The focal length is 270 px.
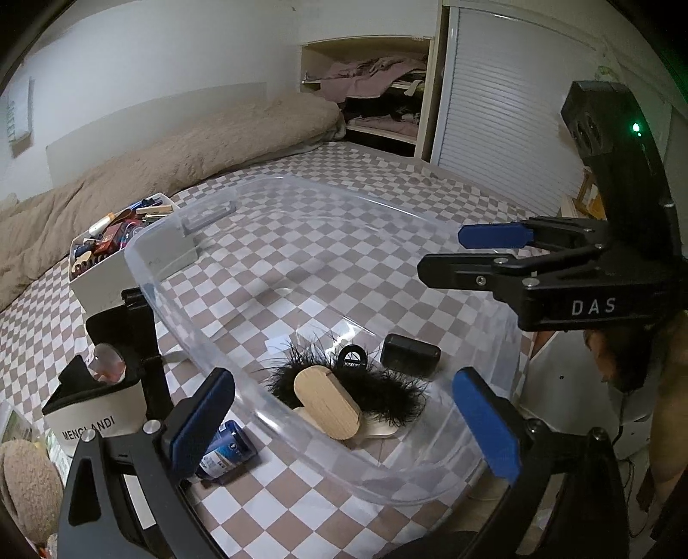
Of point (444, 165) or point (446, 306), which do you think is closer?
point (446, 306)

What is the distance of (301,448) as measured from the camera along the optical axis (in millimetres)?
107

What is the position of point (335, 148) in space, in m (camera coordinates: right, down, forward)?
(-0.030, -0.692, 1.107)

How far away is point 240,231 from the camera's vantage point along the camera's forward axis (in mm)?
615

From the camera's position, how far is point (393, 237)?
0.32 metres

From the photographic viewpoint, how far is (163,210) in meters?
0.52

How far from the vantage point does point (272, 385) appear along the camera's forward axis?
321mm

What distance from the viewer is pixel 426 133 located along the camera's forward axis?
3.076 ft

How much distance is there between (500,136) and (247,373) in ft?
3.70

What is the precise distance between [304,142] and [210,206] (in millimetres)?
925

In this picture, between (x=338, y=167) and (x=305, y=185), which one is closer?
(x=305, y=185)

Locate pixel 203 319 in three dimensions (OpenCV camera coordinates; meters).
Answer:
(-0.241, 0.042, 0.417)

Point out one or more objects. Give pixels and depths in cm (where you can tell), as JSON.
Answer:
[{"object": "clear plastic container", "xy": [494, 308]}, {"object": "wooden brush", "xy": [326, 405], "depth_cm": 26.6}]

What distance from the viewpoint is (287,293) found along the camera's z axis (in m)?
0.47

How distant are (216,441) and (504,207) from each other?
1005 mm

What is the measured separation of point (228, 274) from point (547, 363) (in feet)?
1.98

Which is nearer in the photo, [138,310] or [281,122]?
[138,310]

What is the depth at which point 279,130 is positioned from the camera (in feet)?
3.06
